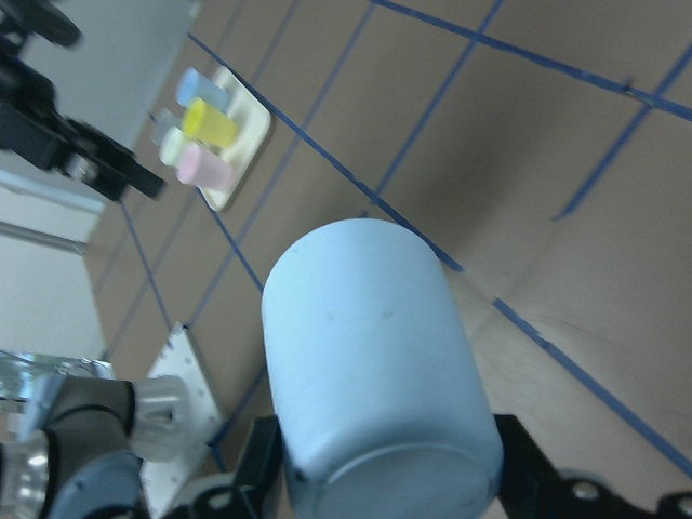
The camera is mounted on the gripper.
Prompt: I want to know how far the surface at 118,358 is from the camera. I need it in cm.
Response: I'd estimate 116.5 cm.

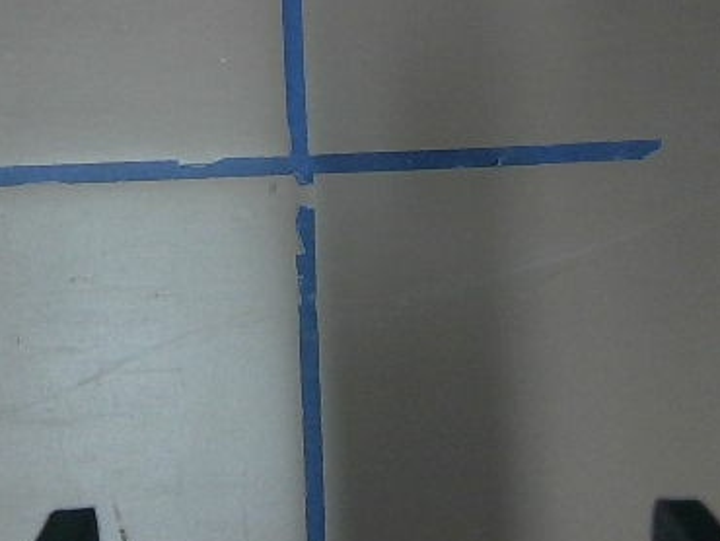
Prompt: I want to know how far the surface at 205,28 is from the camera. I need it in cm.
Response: I'd estimate 44.5 cm.

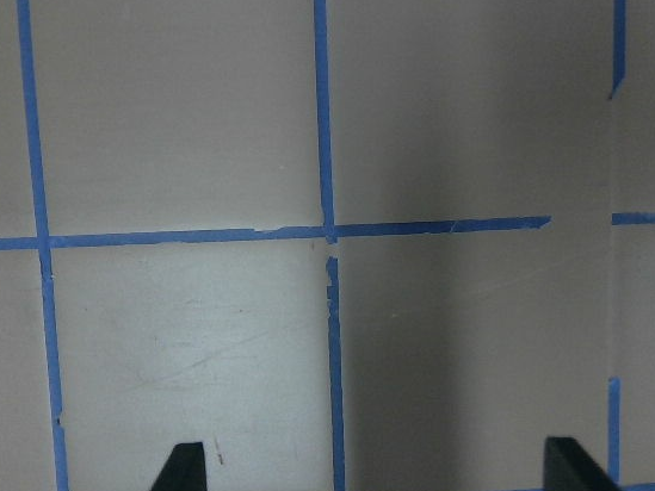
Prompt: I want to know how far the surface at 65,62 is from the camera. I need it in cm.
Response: I'd estimate 45.2 cm.

